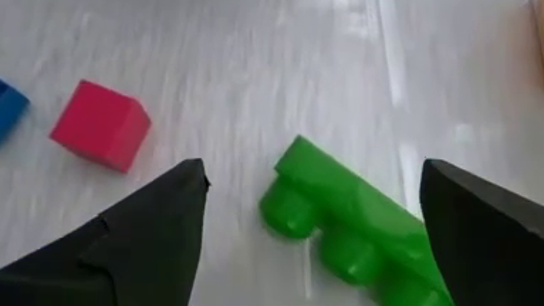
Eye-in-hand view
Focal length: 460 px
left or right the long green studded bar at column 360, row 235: Right
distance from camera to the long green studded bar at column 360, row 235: 189 millimetres
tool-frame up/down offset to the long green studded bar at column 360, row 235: 60 millimetres down
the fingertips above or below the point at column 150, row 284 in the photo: Above
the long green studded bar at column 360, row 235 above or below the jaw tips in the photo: Below
